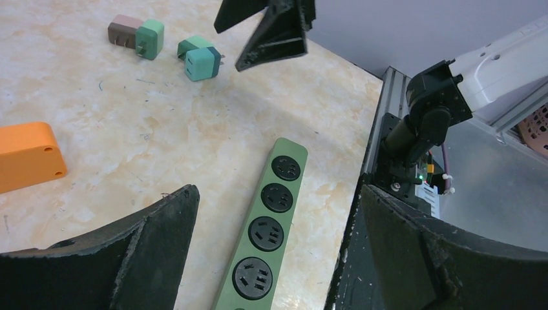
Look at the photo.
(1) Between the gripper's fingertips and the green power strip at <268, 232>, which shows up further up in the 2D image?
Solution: the gripper's fingertips
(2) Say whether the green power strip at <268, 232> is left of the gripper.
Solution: yes
